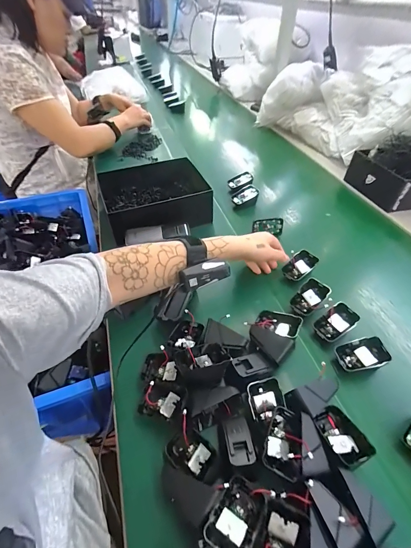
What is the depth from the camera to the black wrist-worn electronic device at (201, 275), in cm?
40.5
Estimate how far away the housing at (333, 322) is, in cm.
47.3
